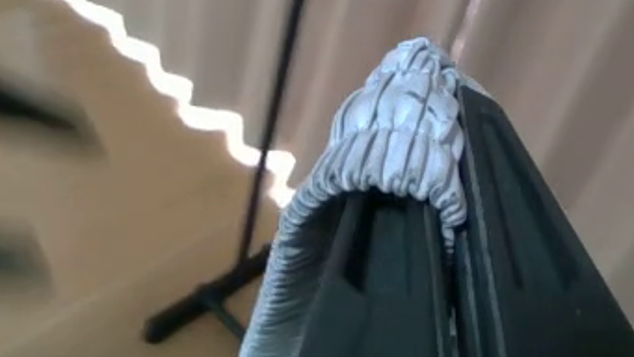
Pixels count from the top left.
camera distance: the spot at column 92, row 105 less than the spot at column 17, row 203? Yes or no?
no

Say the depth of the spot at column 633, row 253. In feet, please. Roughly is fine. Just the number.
3

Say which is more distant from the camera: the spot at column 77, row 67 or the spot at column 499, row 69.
spot at column 77, row 67

